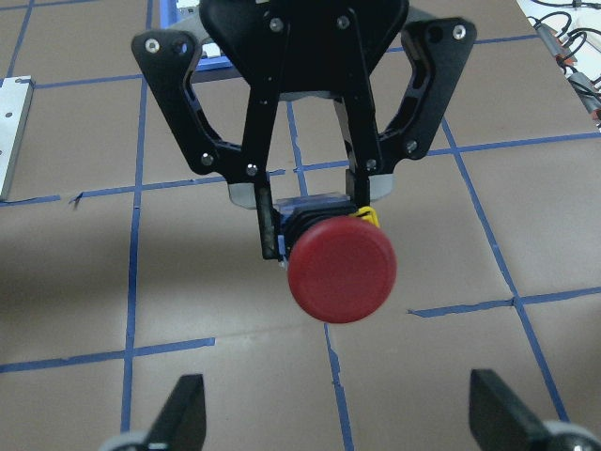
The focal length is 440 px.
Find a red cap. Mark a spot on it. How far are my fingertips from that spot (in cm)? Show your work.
Where the fingertips would meet: at (335, 384), depth ~ 16.0 cm
Red cap: at (343, 260), depth ~ 18.2 cm
Ahead = object depth - fingertip depth = 18.2 - 16.0 = 2.2 cm
Right of the fingertips ~ 0.5 cm
Down from the fingertips ~ -4.4 cm
Distance = sqrt(ahead**2 + right**2 + down**2) = sqrt(2.2**2 + 0.5**2 + (-4.4)**2) = 4.9 cm
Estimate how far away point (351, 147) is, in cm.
20.4
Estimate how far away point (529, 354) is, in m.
0.509
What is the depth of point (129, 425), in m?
0.469
